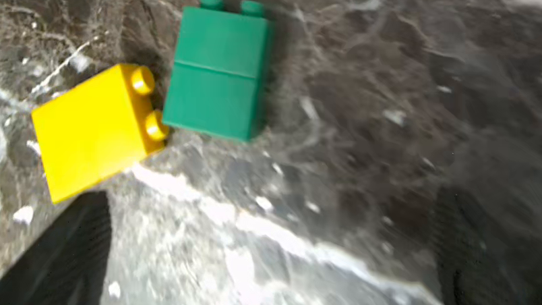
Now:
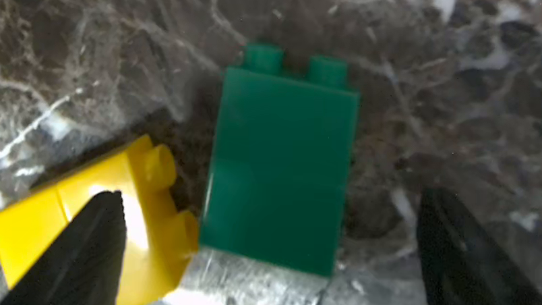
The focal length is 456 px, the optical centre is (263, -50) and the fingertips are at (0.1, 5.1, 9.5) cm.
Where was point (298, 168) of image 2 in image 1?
[226, 69]
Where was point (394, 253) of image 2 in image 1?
[302, 143]
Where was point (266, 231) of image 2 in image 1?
[204, 112]
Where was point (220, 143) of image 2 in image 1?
[176, 56]
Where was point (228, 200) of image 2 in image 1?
[179, 92]
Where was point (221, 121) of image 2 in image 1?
[178, 42]
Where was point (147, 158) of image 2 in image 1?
[134, 73]
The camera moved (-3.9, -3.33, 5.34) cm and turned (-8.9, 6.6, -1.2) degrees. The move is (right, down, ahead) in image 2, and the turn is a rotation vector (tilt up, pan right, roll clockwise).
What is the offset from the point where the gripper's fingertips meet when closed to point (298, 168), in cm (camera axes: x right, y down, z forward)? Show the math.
Match in image 1: (226, 69)
Lens distortion: small
Without the rotation = (226, 69) rotated by (8.9, -6.6, 1.2) degrees = (172, -4)
Disparity in y = -4 - 168 = -172 px
Pixels from centre = -4 - (-50) = 46 px
Depth = (focal length * move down - pixels from centre * move ahead) / disparity = (456 * (-3.33) - 46 * 5.34) / (-172) = (-1518.48 - 245.64) / (-172) = -1764.12 / (-172) = 10.3 cm
Right of the camera: about 0.8 cm
Down from the camera: about 4.6 cm
Offset = (right, down, depth) - fingertips = (0.8, 4.6, 10.3) - (0.1, 5.1, 9.5) = (0.7, -0.5, 0.8) cm
Would closing now pinch that exact spot? maybe
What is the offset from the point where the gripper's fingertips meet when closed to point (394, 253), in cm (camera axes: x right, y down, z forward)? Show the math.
Match in image 1: (302, 143)
Lens distortion: small
Without the rotation = (302, 143) rotated by (8.9, -6.6, 1.2) degrees = (246, 64)
Disparity in y = 64 - 253 = -189 px
Pixels from centre = 64 - (-50) = 114 px
Depth = (focal length * move down - pixels from centre * move ahead) / disparity = (456 * (-3.33) - 114 * 5.34) / (-189) = (-1518.48 - 608.76) / (-189) = -2127.24 / (-189) = 11.3 cm
Right of the camera: about 3.2 cm
Down from the camera: about 7.0 cm
Offset = (right, down, depth) - fingertips = (3.2, 7.0, 11.3) - (0.1, 5.1, 9.5) = (3.1, 1.9, 1.8) cm
Would closing now pinch that exact spot? no
